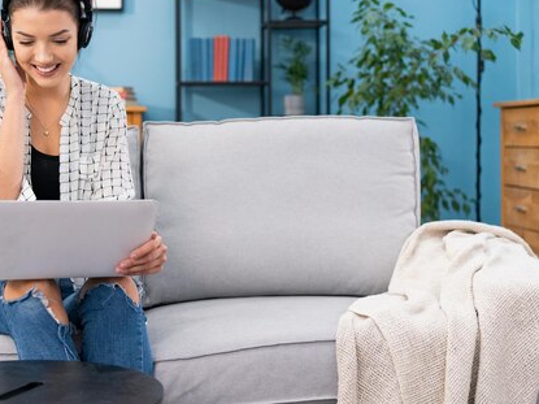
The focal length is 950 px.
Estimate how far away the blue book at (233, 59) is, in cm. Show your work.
Endpoints: (233, 38), (232, 81)
True size ≈ 20.8 cm
Size in pixels = √((233 − 232)² + (81 − 38)²) = 43 px
Depth = focal length × true size ÷ size in pixels = 950 × 20.8 ÷ 43 = 459.5 cm
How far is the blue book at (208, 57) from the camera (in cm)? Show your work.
Endpoints: (208, 37), (208, 81)
True size ≈ 20.5 cm
Size in pixels = 81 − 37 = 44 px
Depth = focal length × true size ÷ size in pixels = 950 × 20.5 ÷ 44 = 442.6 cm
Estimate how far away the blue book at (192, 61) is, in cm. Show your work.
Endpoints: (193, 37), (193, 80)
True size ≈ 20.4 cm
Size in pixels = 80 − 37 = 43 px
Depth = focal length × true size ÷ size in pixels = 950 × 20.4 ÷ 43 = 450.7 cm
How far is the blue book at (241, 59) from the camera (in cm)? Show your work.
Endpoints: (243, 38), (241, 81)
True size ≈ 20.4 cm
Size in pixels = √((243 − 241)² + (81 − 38)²) = 43 px
Depth = focal length × true size ÷ size in pixels = 950 × 20.4 ÷ 43 = 450.7 cm
